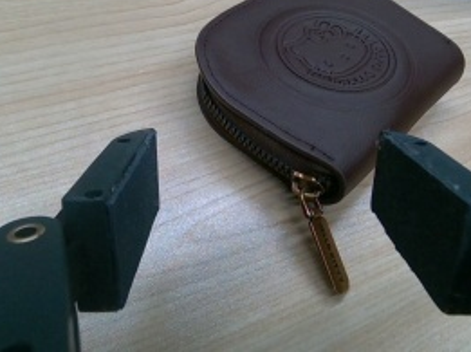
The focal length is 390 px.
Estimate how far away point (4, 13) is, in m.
0.189
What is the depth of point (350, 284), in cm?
12.8
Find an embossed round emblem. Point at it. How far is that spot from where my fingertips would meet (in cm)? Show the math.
Where the fingertips would meet: pixel (262, 161), depth: about 11.4 cm
Embossed round emblem: pixel (336, 53), depth: about 15.8 cm
Forward = object depth - fingertip depth = 15.8 - 11.4 = 4.4 cm
Right of the fingertips: about 3.4 cm
Down from the fingertips: about -4.1 cm
Distance = sqrt(forward^2 + right^2 + down^2) = sqrt(4.4^2 + 3.4^2 + (-4.1)^2) = 6.9 cm
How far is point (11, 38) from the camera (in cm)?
17.9
